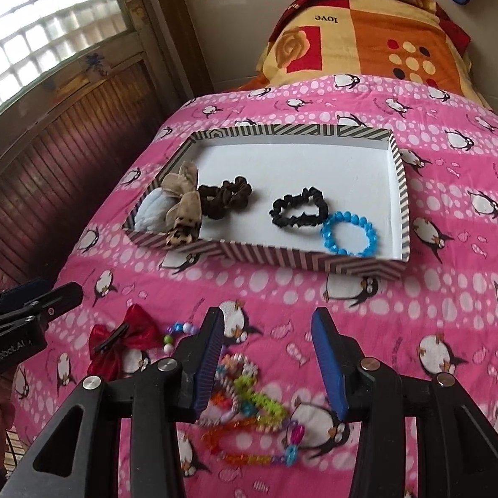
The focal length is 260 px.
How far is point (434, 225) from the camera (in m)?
0.250
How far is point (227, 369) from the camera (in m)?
0.197
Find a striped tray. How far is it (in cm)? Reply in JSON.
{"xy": [388, 268], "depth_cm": 20.8}
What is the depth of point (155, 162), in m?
0.426
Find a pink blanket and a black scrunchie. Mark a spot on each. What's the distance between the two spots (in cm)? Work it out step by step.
Pink blanket: pixel (472, 179), depth ≈ 27.5 cm
Black scrunchie: pixel (313, 194), depth ≈ 28.7 cm
Difference across the image ≈ 24.8 cm
Depth difference = 28.7 - 27.5 = 1.2 cm
Total distance = sqrt(difference across the image^2 + depth difference^2) = sqrt(24.8^2 + 1.2^2) = 24.8 cm
